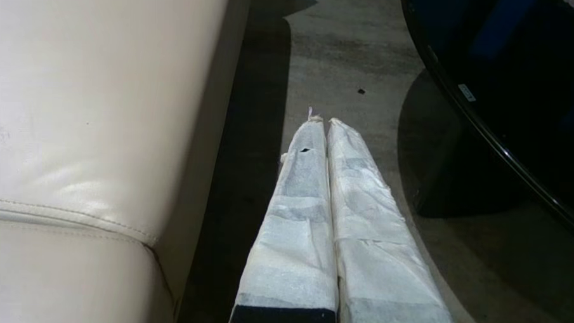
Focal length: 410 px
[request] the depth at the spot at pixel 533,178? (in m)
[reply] 0.388m
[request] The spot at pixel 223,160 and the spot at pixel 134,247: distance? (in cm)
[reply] 55.7cm
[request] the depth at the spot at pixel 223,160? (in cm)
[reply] 86.9cm
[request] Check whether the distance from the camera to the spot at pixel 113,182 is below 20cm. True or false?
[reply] False
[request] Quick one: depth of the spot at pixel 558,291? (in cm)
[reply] 80.2cm
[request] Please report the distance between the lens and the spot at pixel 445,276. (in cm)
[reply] 78.8cm
